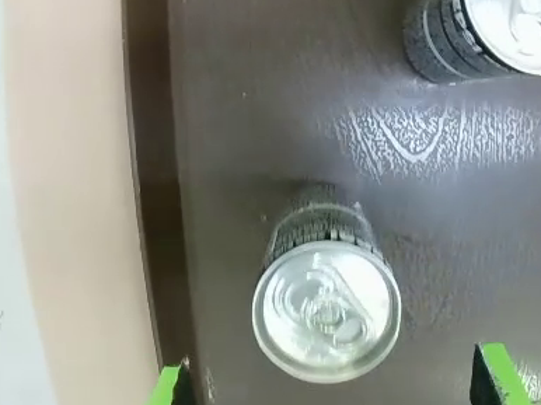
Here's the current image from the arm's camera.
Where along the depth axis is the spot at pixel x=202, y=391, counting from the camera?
0.311 m

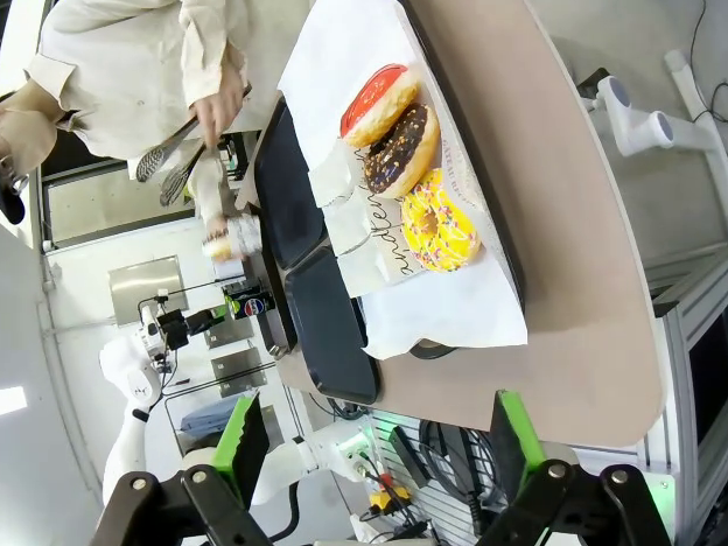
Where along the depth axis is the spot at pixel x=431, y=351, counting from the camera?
0.474 m

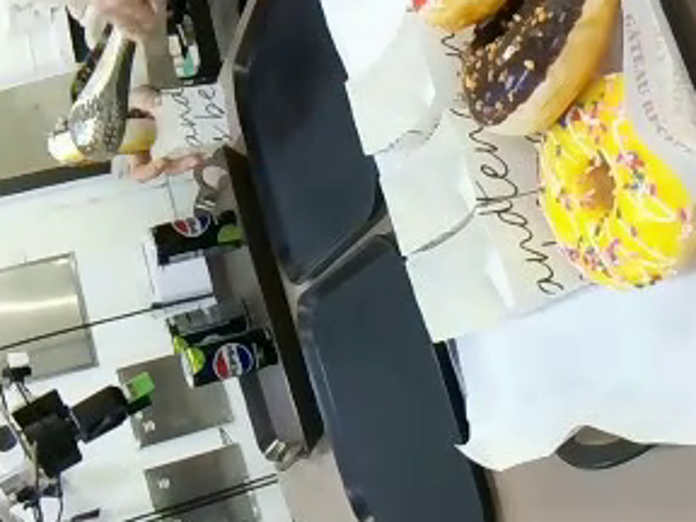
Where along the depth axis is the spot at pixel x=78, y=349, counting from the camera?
3.404 m

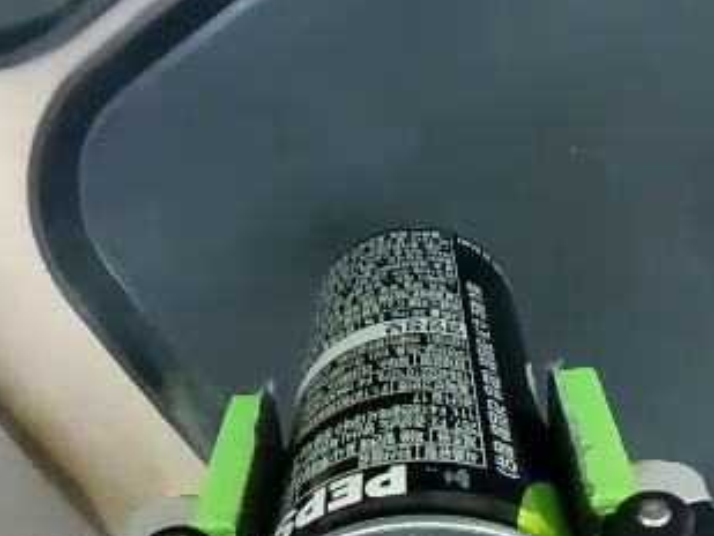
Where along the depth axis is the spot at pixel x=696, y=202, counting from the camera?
0.256 m

